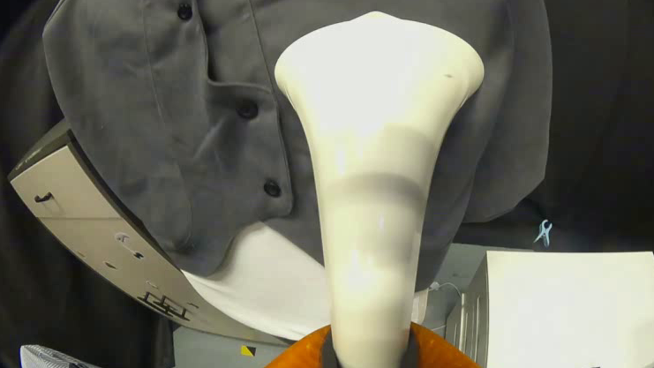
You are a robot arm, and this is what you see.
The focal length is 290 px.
Query: Range to the white under-layer near (266, 289) in mm?
Result: 337 millimetres.
Query: Need depth of the garment steamer near (376, 174) from the camera. Answer in mm.
Result: Estimated at 108 millimetres.
Query: So is the point at (545, 236) further from the camera than 2000 millimetres, would you say?
Result: no
